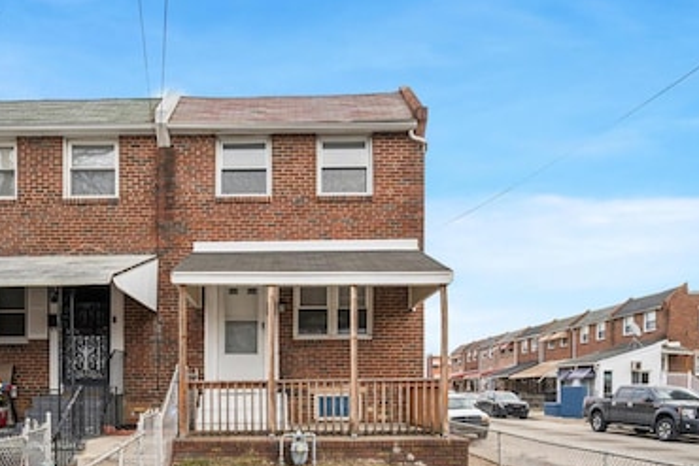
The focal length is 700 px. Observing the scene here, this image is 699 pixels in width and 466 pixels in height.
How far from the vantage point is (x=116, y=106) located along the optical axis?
1503 cm

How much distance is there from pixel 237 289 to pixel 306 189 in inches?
92.0

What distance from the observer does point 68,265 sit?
37.9 feet

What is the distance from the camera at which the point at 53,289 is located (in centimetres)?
1237

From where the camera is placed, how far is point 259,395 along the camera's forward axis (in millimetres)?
11083

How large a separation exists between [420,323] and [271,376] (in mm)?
3755

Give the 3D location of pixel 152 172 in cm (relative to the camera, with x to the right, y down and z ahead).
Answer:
(-379, -116, 1322)

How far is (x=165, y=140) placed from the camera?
13.2 metres

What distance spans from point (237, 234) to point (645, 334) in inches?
1526

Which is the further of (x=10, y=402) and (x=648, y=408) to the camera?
(x=648, y=408)

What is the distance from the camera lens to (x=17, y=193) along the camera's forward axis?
12953 millimetres

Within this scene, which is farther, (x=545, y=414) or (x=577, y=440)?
(x=545, y=414)

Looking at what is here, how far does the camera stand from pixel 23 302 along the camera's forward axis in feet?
41.0

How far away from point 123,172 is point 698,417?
19320 mm

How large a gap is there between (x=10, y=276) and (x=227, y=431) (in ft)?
13.6

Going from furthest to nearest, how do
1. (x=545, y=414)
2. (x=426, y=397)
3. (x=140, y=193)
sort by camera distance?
(x=545, y=414), (x=140, y=193), (x=426, y=397)

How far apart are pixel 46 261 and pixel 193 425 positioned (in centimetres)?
411

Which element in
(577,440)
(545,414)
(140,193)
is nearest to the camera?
(140,193)

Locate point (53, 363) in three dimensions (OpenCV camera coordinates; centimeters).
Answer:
(-548, 240, 1234)

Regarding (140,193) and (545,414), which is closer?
(140,193)

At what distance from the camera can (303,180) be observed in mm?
13496

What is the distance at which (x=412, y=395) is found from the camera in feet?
37.4

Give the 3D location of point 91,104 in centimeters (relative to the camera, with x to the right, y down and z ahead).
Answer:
(-569, -283, 1520)
